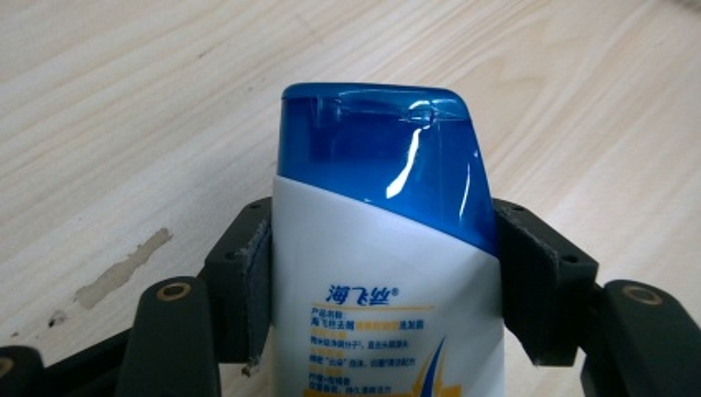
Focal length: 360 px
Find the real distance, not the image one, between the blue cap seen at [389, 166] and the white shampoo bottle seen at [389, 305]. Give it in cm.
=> 2.9
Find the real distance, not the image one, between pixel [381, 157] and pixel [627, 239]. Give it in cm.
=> 15.8
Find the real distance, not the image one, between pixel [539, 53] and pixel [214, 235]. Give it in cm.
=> 18.3
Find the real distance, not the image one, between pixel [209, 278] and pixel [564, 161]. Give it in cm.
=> 17.1
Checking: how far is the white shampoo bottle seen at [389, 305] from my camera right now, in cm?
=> 7.5
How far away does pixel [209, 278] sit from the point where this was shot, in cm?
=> 7.0
